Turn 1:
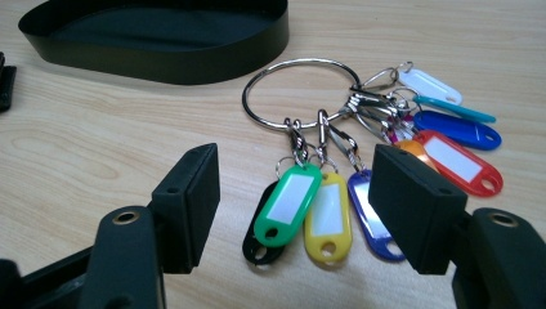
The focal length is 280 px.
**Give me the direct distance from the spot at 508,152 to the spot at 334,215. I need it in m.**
approximately 0.110 m

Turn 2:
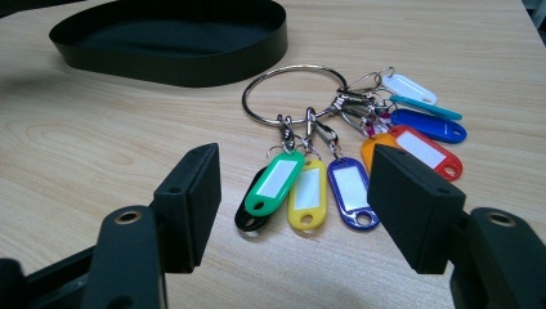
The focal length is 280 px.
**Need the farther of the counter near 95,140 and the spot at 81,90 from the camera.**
the spot at 81,90

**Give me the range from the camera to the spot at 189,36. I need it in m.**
approximately 0.344 m

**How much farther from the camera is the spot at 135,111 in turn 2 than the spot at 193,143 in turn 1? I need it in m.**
0.058 m

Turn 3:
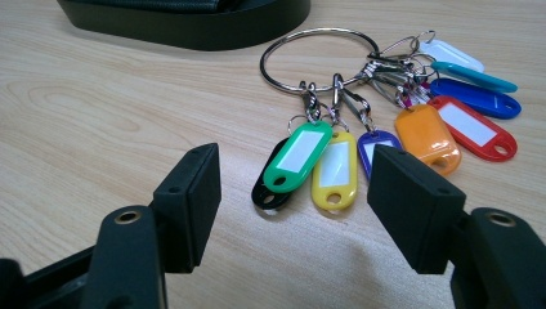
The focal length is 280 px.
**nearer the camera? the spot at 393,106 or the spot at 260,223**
the spot at 260,223

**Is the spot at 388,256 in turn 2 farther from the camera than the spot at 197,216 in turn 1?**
yes

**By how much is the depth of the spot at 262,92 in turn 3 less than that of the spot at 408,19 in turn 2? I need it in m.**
0.128 m

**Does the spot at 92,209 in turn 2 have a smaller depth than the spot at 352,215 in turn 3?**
no

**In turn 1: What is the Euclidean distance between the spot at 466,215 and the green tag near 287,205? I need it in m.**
approximately 0.074 m

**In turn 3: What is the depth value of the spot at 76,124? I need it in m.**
approximately 0.189 m

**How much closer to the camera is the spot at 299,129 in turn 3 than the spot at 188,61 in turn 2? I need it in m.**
0.090 m

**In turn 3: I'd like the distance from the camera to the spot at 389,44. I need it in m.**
approximately 0.215 m

